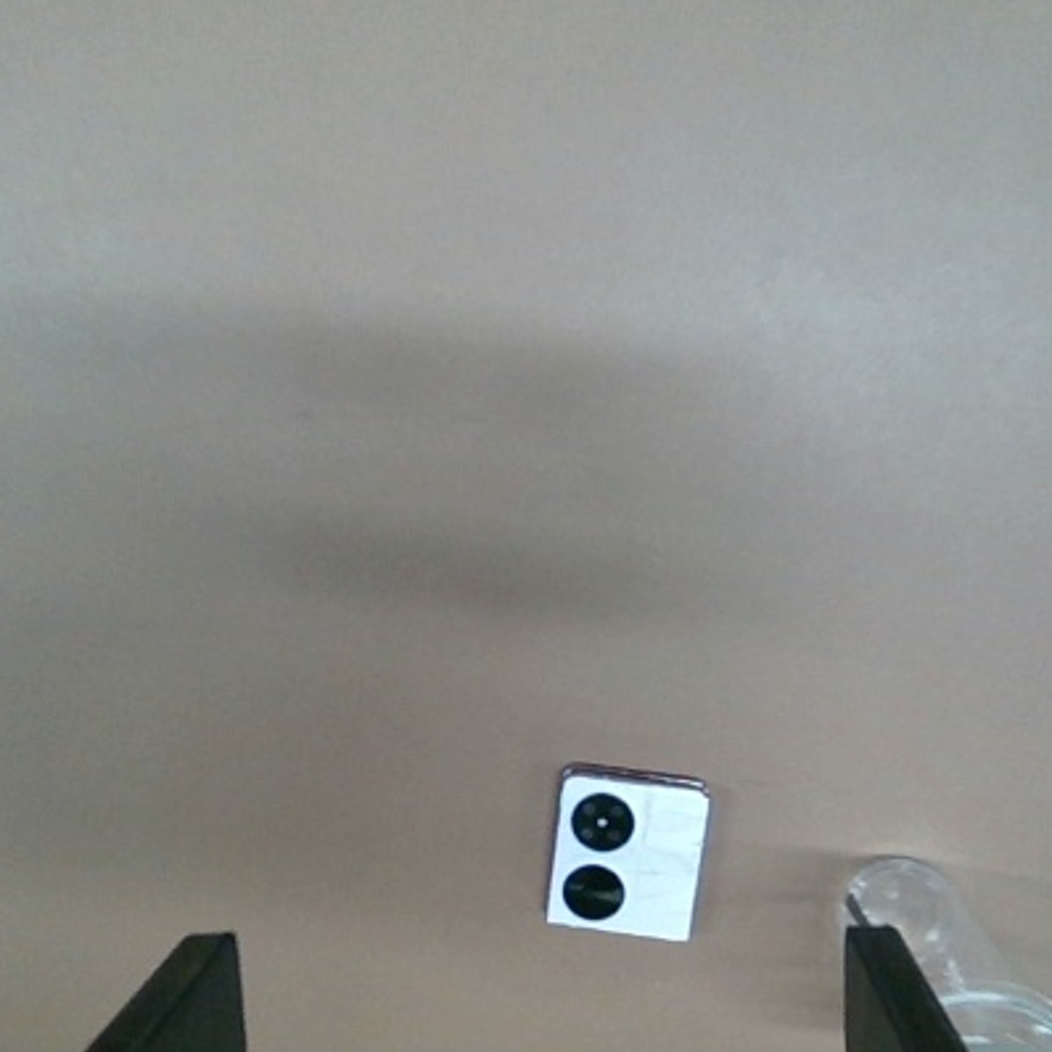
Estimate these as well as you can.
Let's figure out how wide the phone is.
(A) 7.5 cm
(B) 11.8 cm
A
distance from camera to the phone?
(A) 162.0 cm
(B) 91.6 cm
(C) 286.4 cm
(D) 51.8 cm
D
